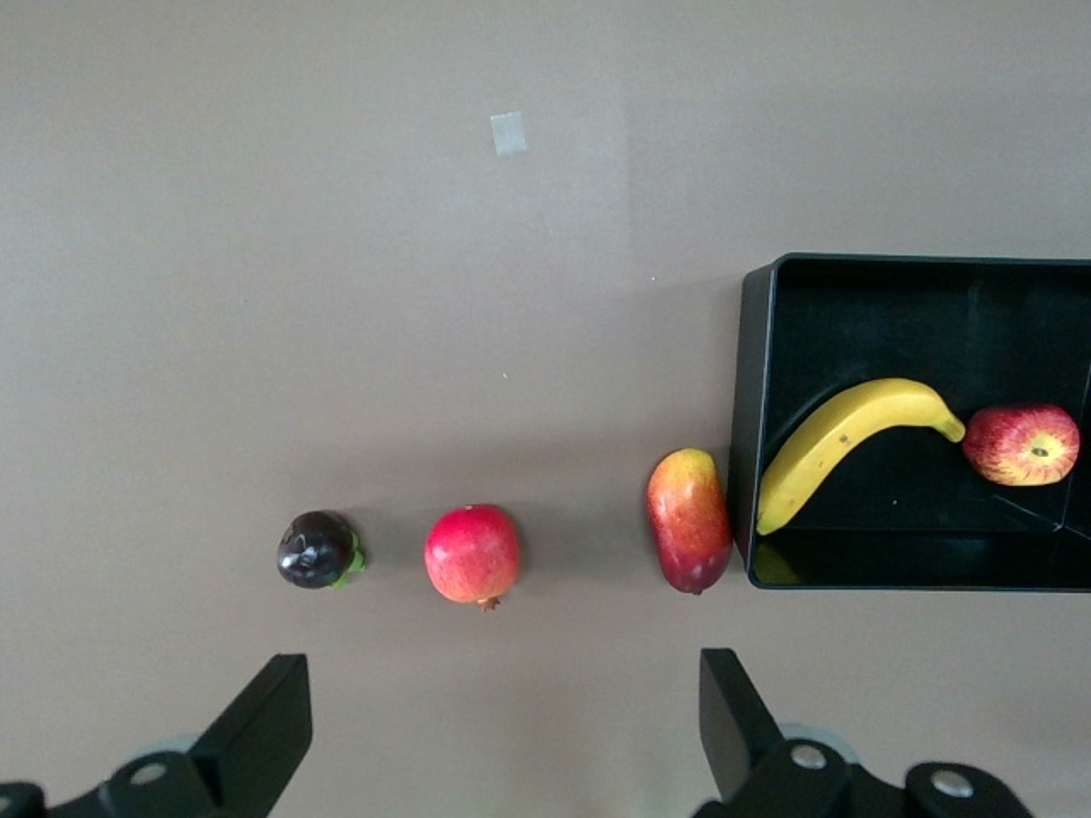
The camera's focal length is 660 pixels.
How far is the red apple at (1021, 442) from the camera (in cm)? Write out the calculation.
Actual size ≈ 6.3 cm
Endpoints: (1021, 404), (1021, 484)
Size in the image = 484 - 404 = 80 px
Depth = focal length * actual size / size in the image = 660 * 6.3 / 80 = 52.0 cm
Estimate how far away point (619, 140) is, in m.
0.513
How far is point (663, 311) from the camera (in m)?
0.540
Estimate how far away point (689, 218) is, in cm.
52.6
